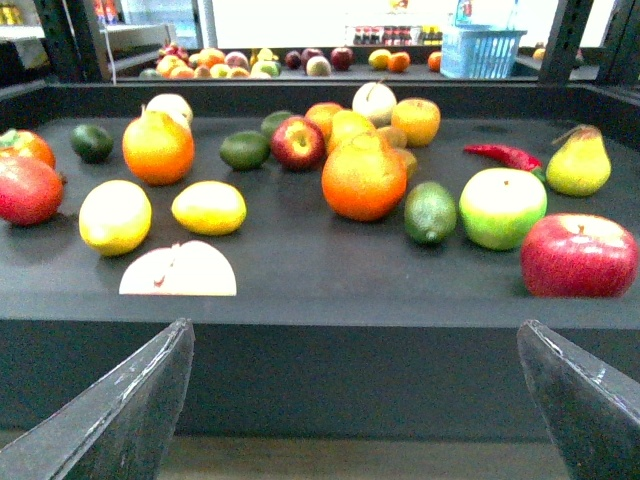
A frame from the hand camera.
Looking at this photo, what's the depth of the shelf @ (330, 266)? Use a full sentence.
The camera is separated from the shelf @ (330, 266) by 15.8 inches.

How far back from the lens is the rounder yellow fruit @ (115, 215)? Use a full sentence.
The scene depth at the rounder yellow fruit @ (115, 215) is 15.4 inches.

